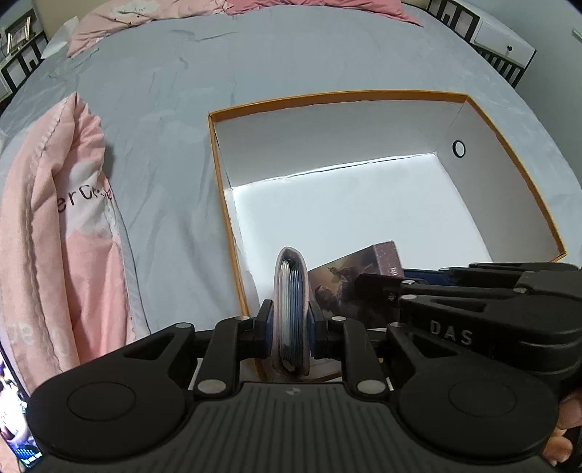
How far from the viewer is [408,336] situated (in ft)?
0.279

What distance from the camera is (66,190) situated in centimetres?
21.4

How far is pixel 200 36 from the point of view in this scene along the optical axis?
506 mm

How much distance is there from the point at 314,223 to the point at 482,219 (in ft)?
0.724

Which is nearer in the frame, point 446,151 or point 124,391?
point 124,391

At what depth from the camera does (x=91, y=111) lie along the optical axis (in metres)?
0.386

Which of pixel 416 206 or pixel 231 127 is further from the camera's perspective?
pixel 416 206

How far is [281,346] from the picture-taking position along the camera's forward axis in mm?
138

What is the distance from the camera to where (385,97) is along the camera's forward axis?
0.768 feet

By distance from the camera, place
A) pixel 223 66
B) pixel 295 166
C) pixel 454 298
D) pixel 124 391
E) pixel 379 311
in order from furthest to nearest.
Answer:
1. pixel 223 66
2. pixel 295 166
3. pixel 379 311
4. pixel 454 298
5. pixel 124 391

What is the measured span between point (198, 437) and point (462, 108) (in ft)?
1.231

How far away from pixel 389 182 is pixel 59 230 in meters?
0.381

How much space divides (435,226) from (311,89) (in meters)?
0.297

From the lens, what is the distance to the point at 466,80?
19.61 inches

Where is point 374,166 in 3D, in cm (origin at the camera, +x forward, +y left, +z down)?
(33.2, -10.5, -10.1)

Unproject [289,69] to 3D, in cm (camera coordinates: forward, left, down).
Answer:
(43.2, 0.7, -32.5)

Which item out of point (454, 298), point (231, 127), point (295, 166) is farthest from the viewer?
point (295, 166)

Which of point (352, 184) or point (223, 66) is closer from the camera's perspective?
point (352, 184)

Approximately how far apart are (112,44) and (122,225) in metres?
0.743

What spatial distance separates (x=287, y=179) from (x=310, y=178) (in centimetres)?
2.7

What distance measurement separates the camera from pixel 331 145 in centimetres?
28.7

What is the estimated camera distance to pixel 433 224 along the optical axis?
303 mm

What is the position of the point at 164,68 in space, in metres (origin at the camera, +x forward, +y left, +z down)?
(0.437, 0.270, -0.369)
